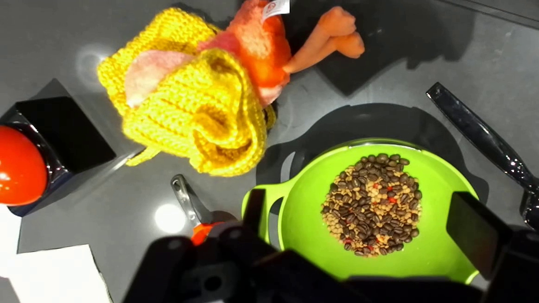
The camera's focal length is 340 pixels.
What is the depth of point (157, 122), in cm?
31.4
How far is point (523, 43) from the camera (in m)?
0.33
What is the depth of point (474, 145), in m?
0.35
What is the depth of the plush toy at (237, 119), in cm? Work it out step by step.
Physical span ≈ 13.4 cm
Edges: (227, 27), (243, 173)
Apparent span = √((243 - 227)² + (173 - 27)²) = 147 px
Depth = focal length · physical span / apparent span = 340 · 13.4 / 147 = 31.0 cm
